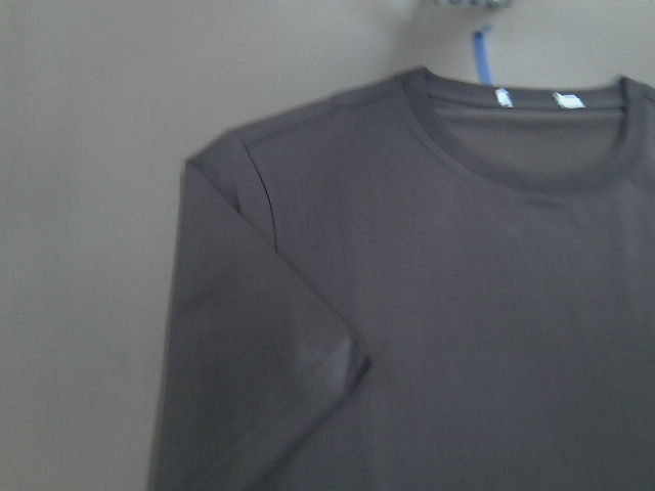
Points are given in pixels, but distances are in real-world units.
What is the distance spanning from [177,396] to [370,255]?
0.459 feet

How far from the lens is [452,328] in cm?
28.9

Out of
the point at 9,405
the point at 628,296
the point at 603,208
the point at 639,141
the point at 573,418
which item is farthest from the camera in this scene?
the point at 639,141

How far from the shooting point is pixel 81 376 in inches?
10.13

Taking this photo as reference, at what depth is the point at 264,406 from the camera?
0.854 feet

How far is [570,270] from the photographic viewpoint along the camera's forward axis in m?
0.315

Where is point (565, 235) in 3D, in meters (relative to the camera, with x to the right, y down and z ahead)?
(0.162, -0.009, 0.325)

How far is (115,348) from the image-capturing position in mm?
265

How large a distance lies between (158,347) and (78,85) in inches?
7.72

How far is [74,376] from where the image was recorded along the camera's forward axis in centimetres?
25.7

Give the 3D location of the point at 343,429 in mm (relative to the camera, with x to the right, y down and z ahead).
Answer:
(8, 99, 260)

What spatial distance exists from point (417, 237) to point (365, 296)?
0.054m

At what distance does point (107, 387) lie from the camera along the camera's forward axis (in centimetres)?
25.7

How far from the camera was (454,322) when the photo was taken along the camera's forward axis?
0.291m

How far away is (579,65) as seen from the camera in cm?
39.0

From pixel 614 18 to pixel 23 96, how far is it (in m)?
0.480

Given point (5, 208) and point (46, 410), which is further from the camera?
point (5, 208)

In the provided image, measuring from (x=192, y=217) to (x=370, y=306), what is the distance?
125 millimetres

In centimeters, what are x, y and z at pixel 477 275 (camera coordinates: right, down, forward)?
(9.6, 1.8, 30.5)

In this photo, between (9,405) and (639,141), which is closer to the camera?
(9,405)

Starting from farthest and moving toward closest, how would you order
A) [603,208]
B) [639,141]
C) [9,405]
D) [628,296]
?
[639,141] → [603,208] → [628,296] → [9,405]

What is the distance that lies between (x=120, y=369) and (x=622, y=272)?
0.321 metres

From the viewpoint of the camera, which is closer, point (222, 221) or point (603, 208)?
point (222, 221)
